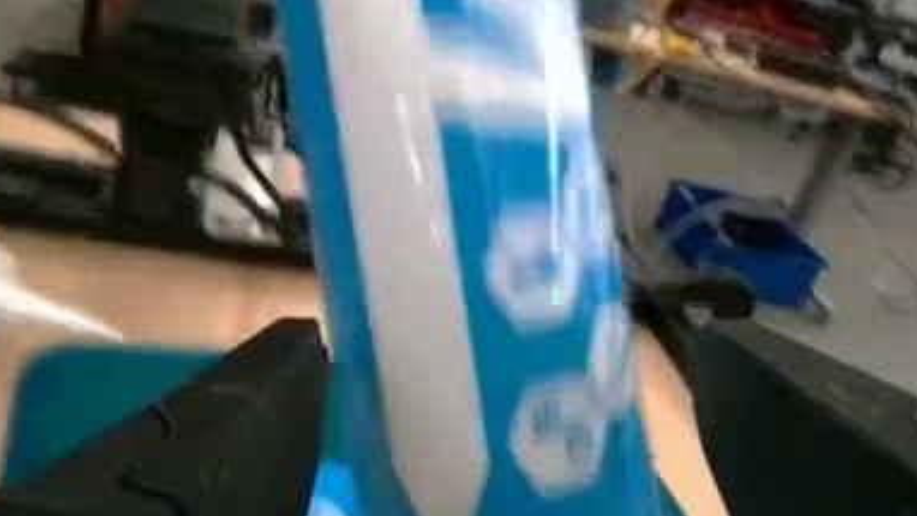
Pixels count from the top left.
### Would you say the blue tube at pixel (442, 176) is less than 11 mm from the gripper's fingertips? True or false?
False

